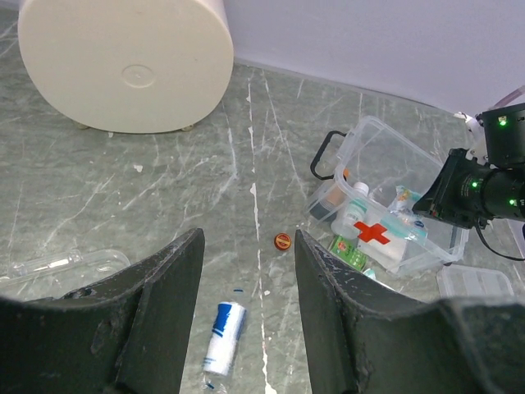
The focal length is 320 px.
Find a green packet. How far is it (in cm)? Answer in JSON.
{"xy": [341, 248], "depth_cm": 50.5}
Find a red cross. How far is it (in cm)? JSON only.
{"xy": [371, 233], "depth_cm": 48.5}
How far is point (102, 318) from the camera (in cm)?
6.0
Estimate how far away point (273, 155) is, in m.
0.568
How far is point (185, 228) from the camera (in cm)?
45.6
